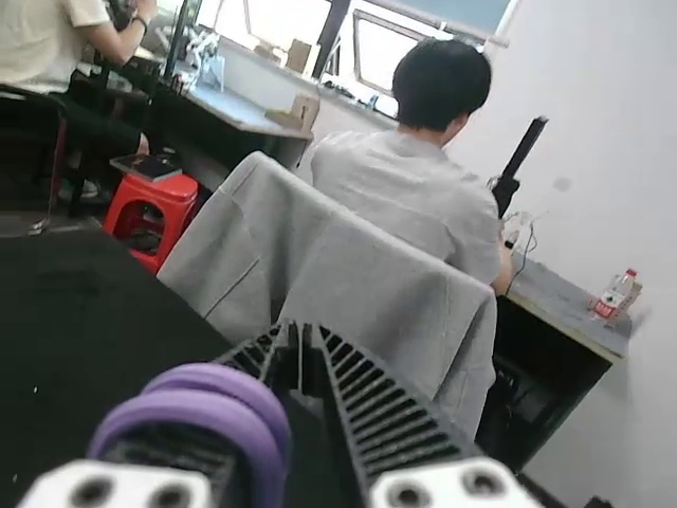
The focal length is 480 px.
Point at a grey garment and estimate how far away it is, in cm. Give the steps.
Pixel: (271, 251)
Opposite edges: (196, 218), (487, 389)
Apparent size = sqrt((487 - 196)**2 + (389 - 218)**2) = 338 px
Real size ~ 54.4 cm
Depth = focal length * real size / apparent size = 480 * 54.4 / 338 = 77.3 cm
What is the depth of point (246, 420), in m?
0.09
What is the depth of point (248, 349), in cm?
11.9
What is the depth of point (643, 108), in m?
1.75
